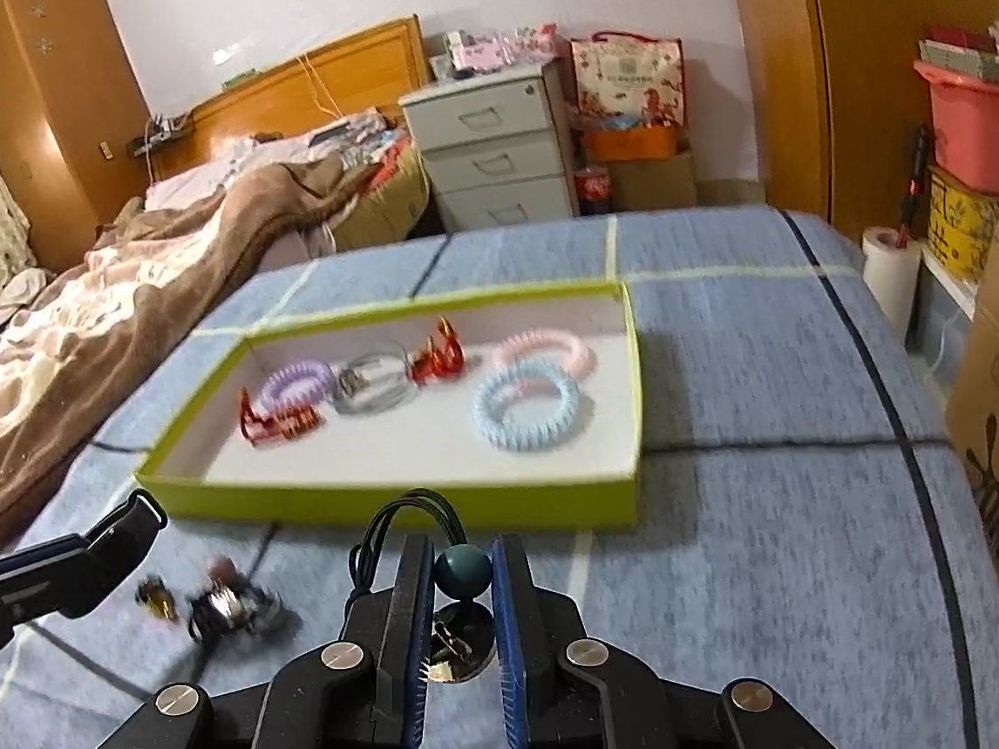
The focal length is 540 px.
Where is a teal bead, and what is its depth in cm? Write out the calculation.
Location: (463, 568)
Edge pixels: (462, 544), (462, 600)
Size in the image = 600 - 544 = 56 px
Actual size ≈ 1.3 cm
Depth = focal length * actual size / size in the image = 540 * 1.3 / 56 = 12.5 cm
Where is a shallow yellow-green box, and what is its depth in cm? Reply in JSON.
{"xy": [424, 446], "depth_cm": 27.6}
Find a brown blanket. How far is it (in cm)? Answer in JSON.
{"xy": [23, 368], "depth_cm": 82.4}
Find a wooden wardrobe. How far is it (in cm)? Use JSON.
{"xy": [80, 80], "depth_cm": 157.9}
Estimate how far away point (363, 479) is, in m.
0.270
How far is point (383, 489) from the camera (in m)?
0.218
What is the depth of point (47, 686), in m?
0.203
